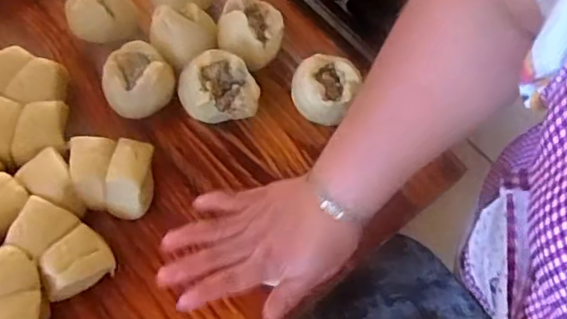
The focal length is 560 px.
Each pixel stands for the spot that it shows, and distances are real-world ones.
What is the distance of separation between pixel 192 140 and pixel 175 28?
12.1 centimetres

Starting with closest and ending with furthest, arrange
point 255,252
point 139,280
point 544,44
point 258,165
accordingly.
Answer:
point 544,44 → point 255,252 → point 139,280 → point 258,165

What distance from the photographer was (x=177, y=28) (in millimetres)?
582

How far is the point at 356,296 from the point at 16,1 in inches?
21.53

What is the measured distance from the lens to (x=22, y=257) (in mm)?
479

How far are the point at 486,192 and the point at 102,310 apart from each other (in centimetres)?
39.4

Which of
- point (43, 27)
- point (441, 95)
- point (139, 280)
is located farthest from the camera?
point (43, 27)

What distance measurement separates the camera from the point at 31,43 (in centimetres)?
66.1

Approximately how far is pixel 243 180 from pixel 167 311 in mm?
147

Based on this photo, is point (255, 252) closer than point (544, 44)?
No

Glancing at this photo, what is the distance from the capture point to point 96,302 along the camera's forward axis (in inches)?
20.22

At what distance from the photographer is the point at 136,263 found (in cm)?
53.3

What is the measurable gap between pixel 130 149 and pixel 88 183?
2.02 inches

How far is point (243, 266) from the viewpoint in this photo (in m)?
0.471

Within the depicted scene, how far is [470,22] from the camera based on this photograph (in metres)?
0.369

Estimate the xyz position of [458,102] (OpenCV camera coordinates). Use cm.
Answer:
(12.4, -4.1, 40.0)

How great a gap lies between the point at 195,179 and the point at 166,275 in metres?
0.139

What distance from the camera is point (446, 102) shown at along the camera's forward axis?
0.403 meters

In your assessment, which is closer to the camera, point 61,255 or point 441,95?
point 441,95

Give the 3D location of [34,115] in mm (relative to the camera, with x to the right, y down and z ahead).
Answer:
(-255, -45, 556)

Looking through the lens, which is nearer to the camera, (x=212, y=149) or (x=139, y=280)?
(x=139, y=280)

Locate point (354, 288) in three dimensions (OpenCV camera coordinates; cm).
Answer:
(7.4, 13.6, 59.4)

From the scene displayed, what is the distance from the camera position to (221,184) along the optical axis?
0.578 metres
